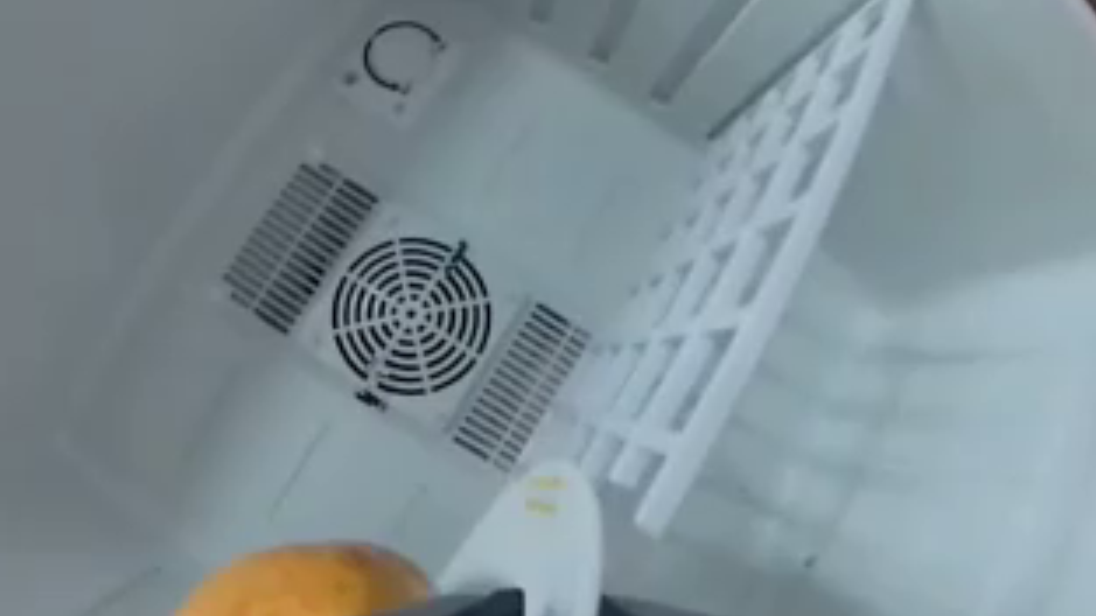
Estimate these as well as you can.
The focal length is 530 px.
> How wide is the fan vent at (407, 309) where the fingers would close on it (inches)?
3.2 inches.
